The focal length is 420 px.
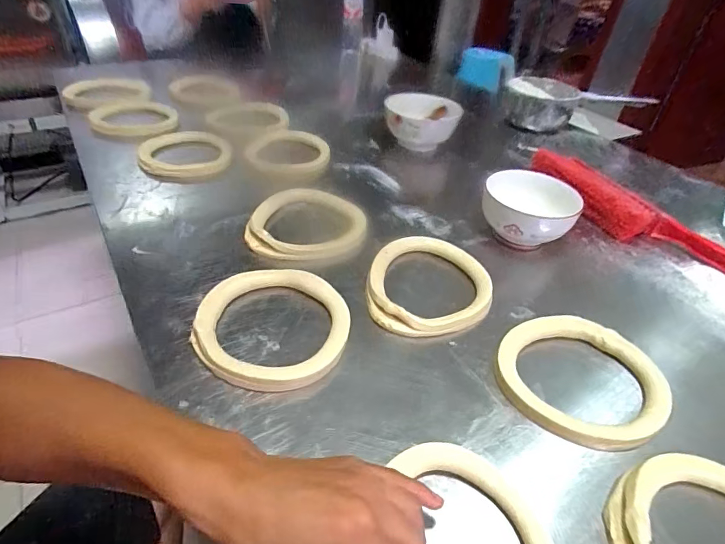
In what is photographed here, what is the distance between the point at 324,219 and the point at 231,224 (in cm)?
13.7

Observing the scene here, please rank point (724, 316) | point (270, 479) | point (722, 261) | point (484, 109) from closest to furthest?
point (270, 479) < point (724, 316) < point (722, 261) < point (484, 109)

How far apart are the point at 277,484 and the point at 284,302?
0.269m

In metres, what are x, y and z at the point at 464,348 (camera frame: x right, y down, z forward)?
(0.112, 0.084, 0.467)

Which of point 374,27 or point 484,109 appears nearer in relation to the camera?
point 484,109

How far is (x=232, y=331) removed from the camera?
1.501ft

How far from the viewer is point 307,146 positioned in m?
0.837

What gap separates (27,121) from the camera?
1.820 metres

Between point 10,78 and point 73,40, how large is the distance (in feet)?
1.105

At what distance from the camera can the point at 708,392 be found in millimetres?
451

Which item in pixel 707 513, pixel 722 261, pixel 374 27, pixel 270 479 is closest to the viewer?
pixel 270 479

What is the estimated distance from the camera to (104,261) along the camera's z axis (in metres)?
1.902

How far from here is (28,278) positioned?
5.972 feet

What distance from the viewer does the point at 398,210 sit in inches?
26.87

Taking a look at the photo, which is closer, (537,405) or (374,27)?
(537,405)

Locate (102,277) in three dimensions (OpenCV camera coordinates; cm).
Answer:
(-113.7, 2.3, 185.4)

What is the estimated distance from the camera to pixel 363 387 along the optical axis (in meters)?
0.420

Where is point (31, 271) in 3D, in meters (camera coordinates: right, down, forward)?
(-1.446, -0.004, 1.849)

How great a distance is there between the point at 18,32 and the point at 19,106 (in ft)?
1.316

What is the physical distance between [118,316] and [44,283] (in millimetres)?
367

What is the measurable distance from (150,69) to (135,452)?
5.358ft

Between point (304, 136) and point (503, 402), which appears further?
point (304, 136)

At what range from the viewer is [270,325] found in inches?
18.50
